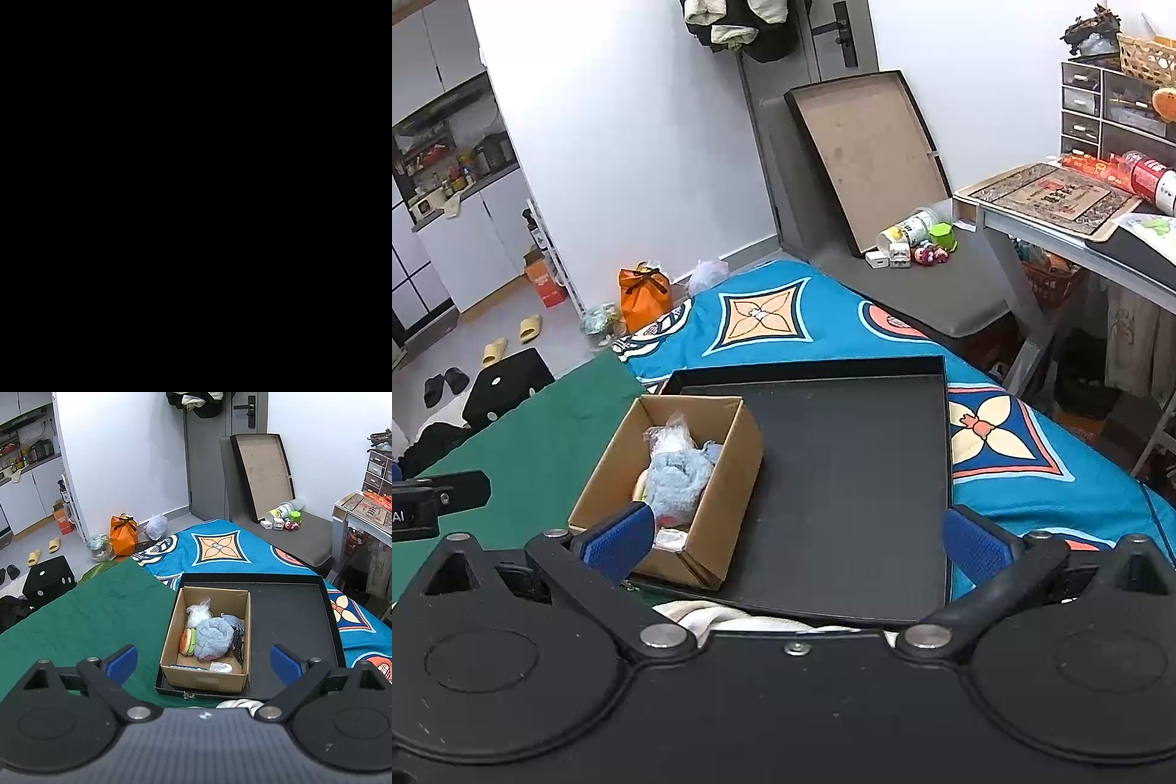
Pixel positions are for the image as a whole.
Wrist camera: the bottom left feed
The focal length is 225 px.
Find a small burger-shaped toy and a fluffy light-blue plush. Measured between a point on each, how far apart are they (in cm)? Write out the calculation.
Small burger-shaped toy: pixel (187, 642), depth ≈ 45.9 cm
Fluffy light-blue plush: pixel (212, 638), depth ≈ 43.6 cm
Offset across the image ≈ 5.2 cm
Depth offset = 45.9 - 43.6 = 2.3 cm
Straight-line distance = √(offset across the image² + depth offset²) = √(5.2² + 2.3²) = 5.7 cm
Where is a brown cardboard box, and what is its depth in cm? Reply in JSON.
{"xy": [205, 675], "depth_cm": 36.8}
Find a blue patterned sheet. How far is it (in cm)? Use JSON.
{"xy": [223, 549], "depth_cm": 76.4}
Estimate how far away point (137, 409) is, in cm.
109.6
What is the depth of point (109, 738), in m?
0.045
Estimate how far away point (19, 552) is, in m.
1.733
